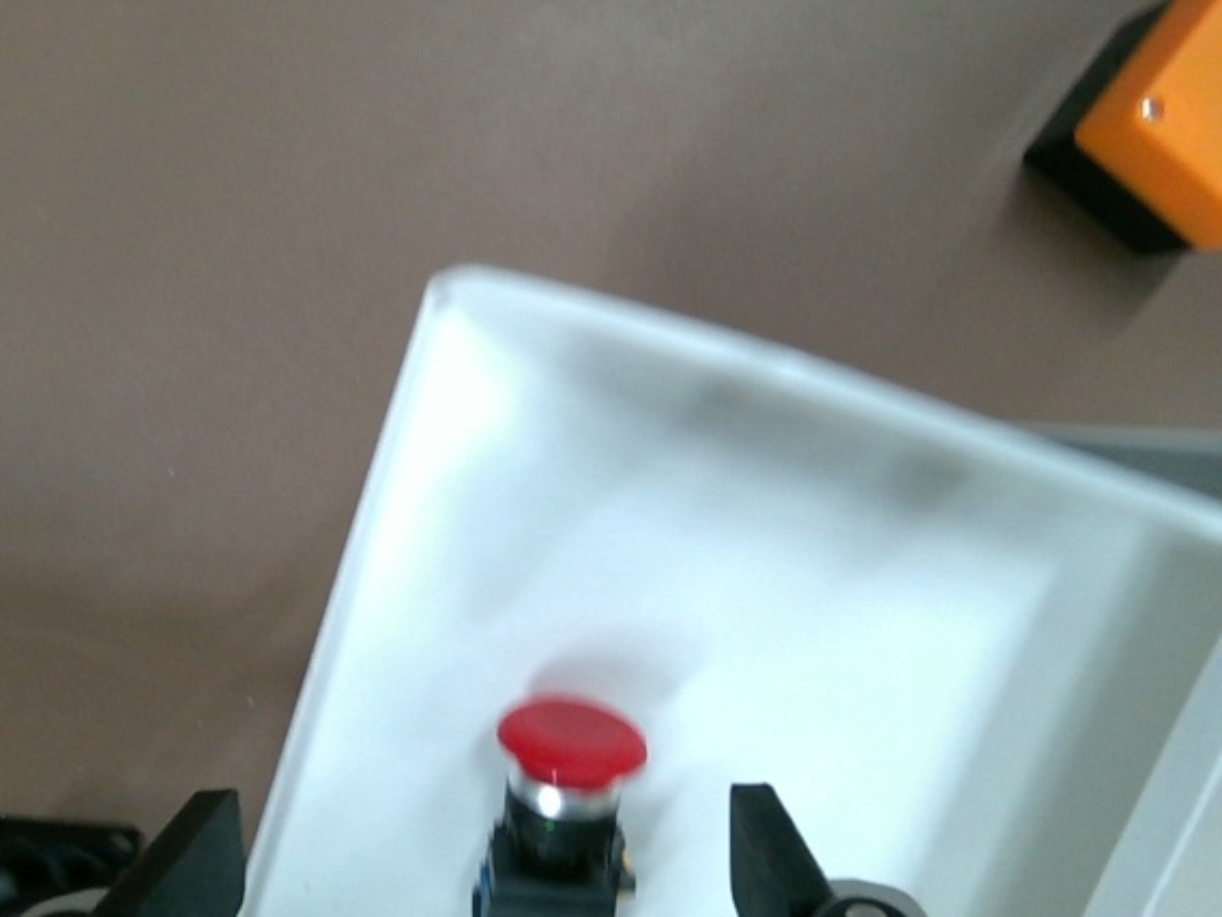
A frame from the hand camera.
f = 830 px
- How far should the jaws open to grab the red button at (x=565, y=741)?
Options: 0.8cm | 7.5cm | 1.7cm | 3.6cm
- 3.6cm
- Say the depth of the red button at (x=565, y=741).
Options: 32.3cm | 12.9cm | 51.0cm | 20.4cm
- 20.4cm
